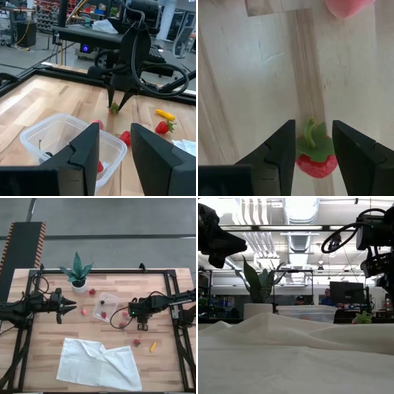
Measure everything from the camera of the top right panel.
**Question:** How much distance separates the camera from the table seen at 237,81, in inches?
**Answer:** about 5.1 inches

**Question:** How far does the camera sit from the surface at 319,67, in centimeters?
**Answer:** about 13.0 centimeters

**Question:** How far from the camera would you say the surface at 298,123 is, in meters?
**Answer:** about 0.140 meters

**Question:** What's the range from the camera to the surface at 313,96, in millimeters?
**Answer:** about 135 millimeters

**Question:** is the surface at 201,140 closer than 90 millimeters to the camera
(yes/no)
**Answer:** no

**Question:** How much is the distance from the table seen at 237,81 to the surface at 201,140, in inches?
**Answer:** about 2.2 inches

